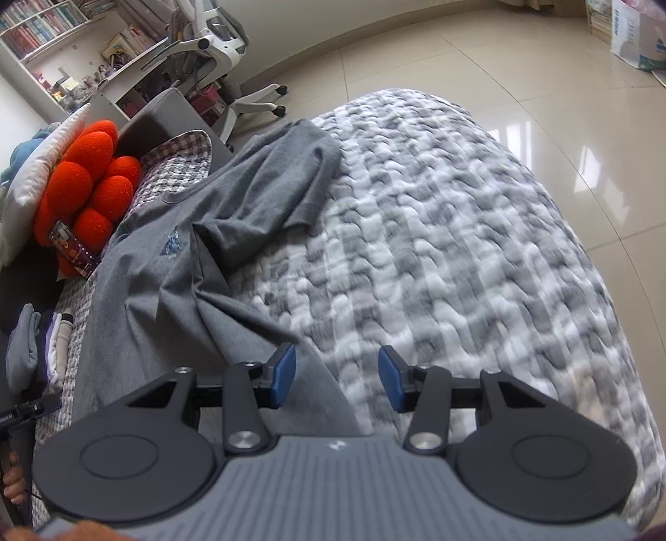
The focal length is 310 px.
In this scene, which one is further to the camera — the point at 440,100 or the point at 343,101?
the point at 343,101

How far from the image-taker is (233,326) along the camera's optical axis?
0.710 ft

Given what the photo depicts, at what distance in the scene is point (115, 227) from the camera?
62.4 cm

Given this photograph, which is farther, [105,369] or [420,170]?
[105,369]

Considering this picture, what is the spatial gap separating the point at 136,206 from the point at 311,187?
0.576m

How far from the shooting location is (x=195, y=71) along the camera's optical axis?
109.0 cm

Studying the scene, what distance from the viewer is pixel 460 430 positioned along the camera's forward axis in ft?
0.464

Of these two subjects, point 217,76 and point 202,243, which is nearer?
point 202,243

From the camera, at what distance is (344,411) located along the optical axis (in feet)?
0.545

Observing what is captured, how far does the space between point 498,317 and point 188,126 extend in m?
0.914

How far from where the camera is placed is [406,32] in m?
1.449

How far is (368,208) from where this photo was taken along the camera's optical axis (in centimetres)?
24.9

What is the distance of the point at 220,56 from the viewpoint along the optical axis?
102.6 centimetres

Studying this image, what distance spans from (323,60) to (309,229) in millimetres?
1942

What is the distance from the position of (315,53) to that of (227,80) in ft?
2.067

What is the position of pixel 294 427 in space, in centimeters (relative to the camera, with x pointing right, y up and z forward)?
(-2.3, -8.7, 16.3)

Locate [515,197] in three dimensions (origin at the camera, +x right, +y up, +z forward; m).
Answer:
(0.140, 0.061, 0.207)
